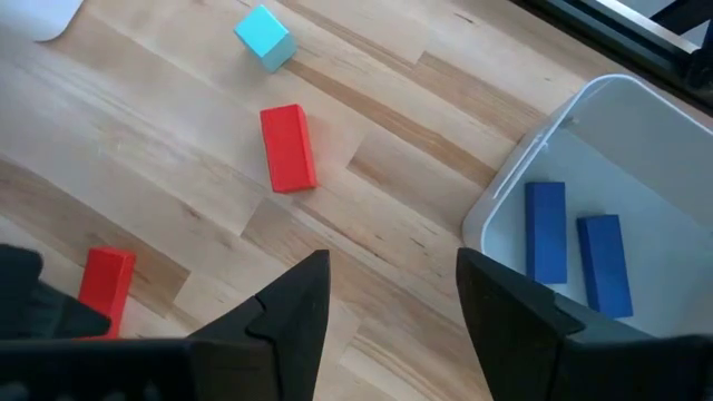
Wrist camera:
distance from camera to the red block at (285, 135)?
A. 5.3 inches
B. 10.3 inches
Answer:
B.
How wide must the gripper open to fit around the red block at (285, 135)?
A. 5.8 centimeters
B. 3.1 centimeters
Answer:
B.
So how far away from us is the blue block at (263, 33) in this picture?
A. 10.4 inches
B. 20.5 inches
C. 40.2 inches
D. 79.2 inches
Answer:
A.
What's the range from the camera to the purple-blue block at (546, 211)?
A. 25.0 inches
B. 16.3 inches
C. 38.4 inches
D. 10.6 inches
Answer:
D.
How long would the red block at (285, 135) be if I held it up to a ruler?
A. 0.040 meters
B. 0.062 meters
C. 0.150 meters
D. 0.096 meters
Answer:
B.
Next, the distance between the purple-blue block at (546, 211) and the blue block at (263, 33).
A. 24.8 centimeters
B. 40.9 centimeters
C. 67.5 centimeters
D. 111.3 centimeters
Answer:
A.
